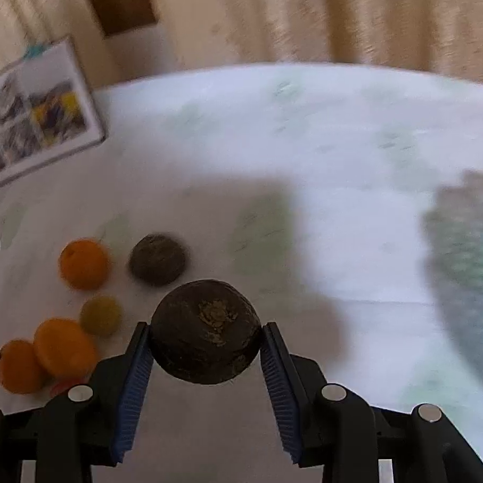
So how far away from us is the orange fruit at (x=84, y=262) in this picture?
(A) 10.7 centimetres
(B) 5.2 centimetres
(C) 21.9 centimetres
Answer: C
What's the minimum gripper opening that fits around the round brown fruit at (x=206, y=329)?
(A) 4.0 centimetres
(B) 8.4 centimetres
(C) 17.7 centimetres
Answer: A
From the camera, how far is the round brown fruit at (x=206, y=329)?
(A) 11.2 centimetres
(B) 7.7 centimetres
Answer: A
